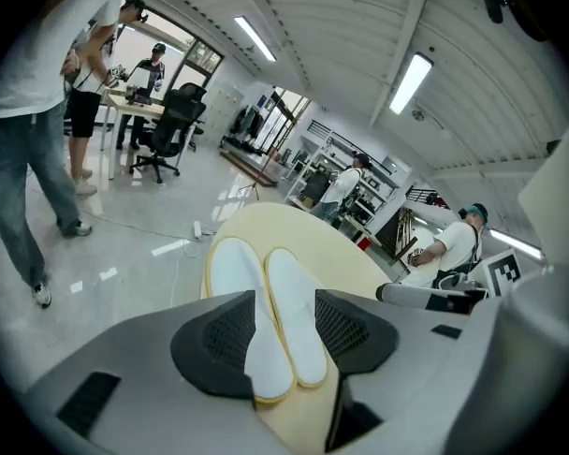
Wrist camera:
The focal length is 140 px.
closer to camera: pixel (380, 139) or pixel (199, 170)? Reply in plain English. Comparing pixel (380, 139) and pixel (199, 170), the smaller distance from the camera belongs to pixel (199, 170).
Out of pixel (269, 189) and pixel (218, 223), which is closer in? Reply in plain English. Between pixel (269, 189) and pixel (218, 223), the one that comes first in depth is pixel (218, 223).
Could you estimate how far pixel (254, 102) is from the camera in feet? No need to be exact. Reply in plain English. The depth at pixel (254, 102) is 13 feet.
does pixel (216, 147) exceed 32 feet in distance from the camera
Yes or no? No
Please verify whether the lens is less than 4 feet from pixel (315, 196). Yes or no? No
